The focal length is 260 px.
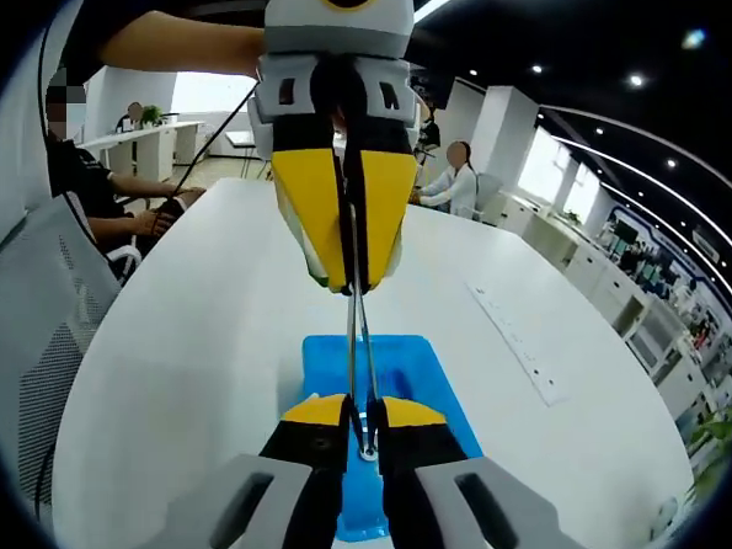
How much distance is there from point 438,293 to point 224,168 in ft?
13.175

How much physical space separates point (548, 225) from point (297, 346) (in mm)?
3162

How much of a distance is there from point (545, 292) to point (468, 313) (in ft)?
1.221

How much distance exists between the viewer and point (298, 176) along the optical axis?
0.078 m

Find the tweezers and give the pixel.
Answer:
[351,348]

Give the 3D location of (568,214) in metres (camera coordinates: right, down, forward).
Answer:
(4.188, -1.262, 4.074)

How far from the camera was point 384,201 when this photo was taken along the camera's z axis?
0.083m

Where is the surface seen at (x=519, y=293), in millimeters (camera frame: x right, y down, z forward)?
(354, 42, 525)

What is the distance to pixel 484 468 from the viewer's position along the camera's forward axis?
50mm

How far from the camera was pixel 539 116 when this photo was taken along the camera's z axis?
3.487 meters

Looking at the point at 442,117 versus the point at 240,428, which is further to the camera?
the point at 442,117

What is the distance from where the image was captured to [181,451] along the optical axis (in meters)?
0.131

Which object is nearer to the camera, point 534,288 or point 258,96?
point 258,96

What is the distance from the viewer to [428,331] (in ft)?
1.118

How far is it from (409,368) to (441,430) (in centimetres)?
18.9

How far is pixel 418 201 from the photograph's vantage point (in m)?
2.178

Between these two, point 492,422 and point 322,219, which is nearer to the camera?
point 322,219

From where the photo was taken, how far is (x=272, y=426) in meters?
0.182
